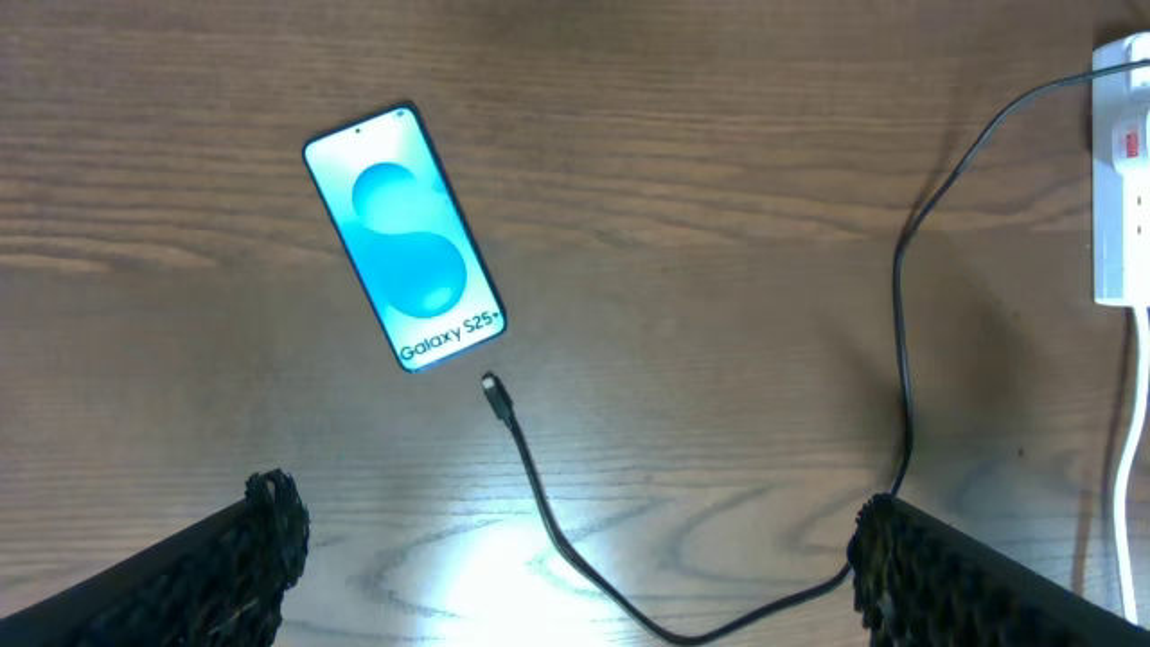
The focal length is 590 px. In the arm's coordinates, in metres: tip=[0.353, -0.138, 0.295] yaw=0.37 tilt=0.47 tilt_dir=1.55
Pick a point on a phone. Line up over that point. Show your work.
Phone: at (372, 160)
Going straight down, the gripper lands at: (492, 361)
Offset right in the image ~ -0.075 m
Offset up in the image ~ 0.125 m
Image right, in the arm's axes = (cos(yaw), sin(yaw)) = (cos(0.37), sin(0.37)) = (0.932, 0.362)
Image up, in the arm's axes = (-sin(yaw), cos(yaw)) = (-0.362, 0.932)
Move = offset right * image right + offset up * image up = -0.075 * (0.932, 0.362) + 0.125 * (-0.362, 0.932) = (-0.115, 0.089) m
New position = tip + move = (0.353, -0.138) + (-0.115, 0.089) = (0.238, -0.049) m
Length of the move = sqrt((-0.115)**2 + 0.089**2) = 0.145 m
Lined up before the move (within 0.02 m)? 0.145 >= 0.02, so no
